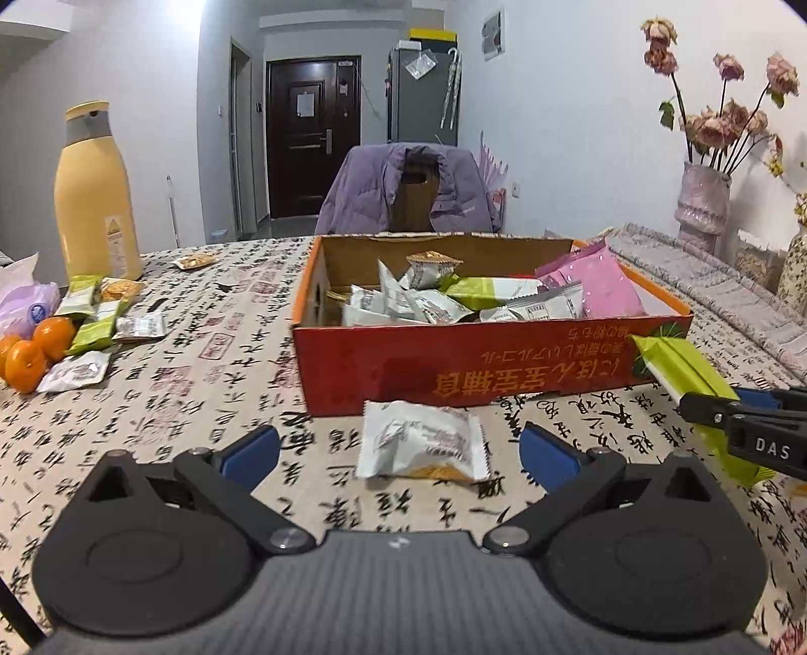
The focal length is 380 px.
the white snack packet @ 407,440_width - 42 millimeters.
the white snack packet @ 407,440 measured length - 72 millimeters.
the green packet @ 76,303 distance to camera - 315 millimeters.
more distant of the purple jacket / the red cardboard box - The purple jacket.
